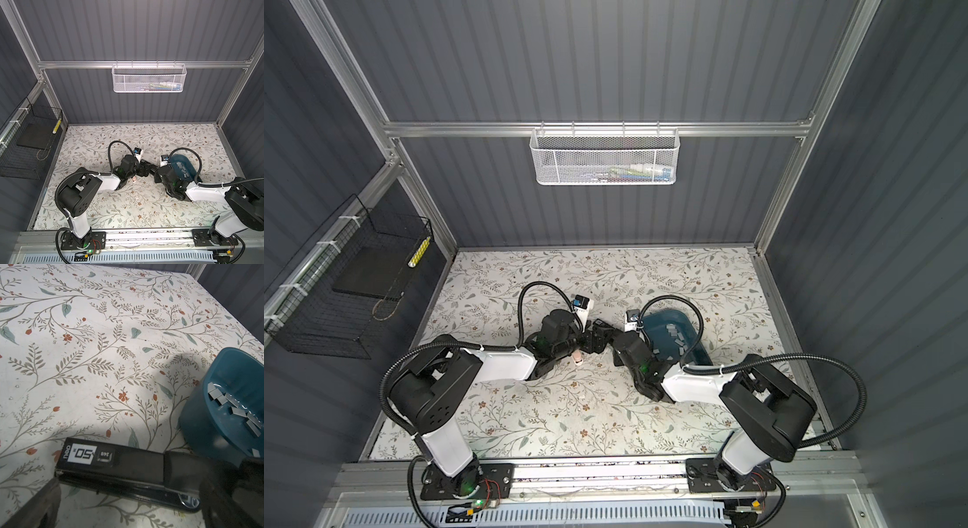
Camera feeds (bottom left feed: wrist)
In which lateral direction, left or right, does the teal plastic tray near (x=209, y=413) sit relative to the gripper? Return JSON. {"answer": "right"}
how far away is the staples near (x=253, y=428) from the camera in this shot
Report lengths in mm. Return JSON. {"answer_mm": 247}
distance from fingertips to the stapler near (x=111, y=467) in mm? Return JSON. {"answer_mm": 29}
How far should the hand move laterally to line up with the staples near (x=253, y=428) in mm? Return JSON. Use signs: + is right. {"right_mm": 195}
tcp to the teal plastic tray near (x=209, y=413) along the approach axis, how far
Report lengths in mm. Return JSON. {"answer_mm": 65}
